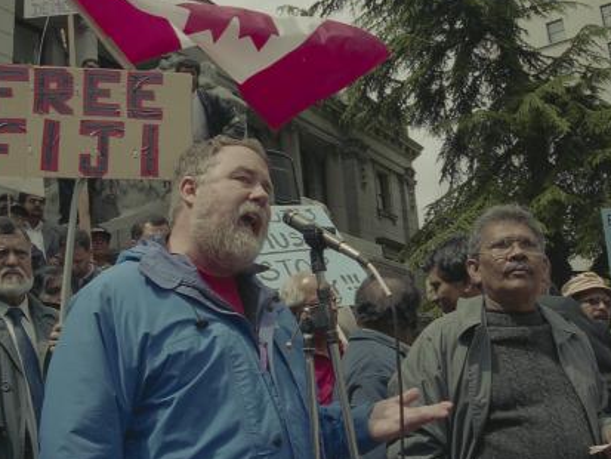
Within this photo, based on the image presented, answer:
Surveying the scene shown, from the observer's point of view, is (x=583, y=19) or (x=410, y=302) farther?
(x=583, y=19)

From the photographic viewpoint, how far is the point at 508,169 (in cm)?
1420

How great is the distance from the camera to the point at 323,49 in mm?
5123

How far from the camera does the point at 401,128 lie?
49.7 ft

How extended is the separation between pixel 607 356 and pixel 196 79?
4.28 meters

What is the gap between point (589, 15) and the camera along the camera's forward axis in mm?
56787

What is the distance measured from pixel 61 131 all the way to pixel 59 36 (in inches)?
403

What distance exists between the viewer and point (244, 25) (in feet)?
16.3

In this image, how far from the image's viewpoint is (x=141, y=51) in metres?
4.71

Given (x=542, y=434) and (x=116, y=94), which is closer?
(x=542, y=434)

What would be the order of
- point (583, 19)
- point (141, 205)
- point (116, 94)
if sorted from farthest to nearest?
point (583, 19)
point (141, 205)
point (116, 94)

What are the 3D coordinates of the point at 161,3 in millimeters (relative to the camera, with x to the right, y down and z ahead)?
(-893, -1403, 4742)

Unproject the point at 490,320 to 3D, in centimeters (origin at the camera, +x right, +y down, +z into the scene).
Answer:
(75, 37, 320)

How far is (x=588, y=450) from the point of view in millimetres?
2905

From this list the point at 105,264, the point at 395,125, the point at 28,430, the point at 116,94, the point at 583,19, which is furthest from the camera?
the point at 583,19

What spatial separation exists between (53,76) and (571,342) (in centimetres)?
284

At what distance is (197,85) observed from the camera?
22.0ft

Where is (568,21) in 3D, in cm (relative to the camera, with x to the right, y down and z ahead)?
(1855, -1472, 5643)

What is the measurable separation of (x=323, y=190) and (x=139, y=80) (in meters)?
22.8

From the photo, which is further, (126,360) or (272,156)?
(272,156)

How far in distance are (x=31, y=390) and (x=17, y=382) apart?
10 centimetres

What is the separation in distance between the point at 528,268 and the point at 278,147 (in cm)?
2014

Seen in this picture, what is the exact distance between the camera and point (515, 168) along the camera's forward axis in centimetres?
1415
